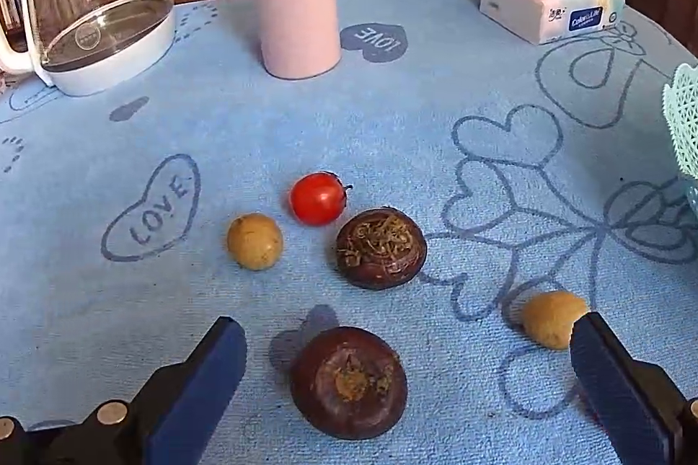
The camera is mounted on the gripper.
<question>Confirm or deny: the red tomato is wider than 7 centimeters.</question>
<answer>no</answer>
<question>What's nearer the camera in this picture, the tissue box @ <546, 9> or the red tomato? Tell me briefly.</question>
<answer>The red tomato, I think.</answer>
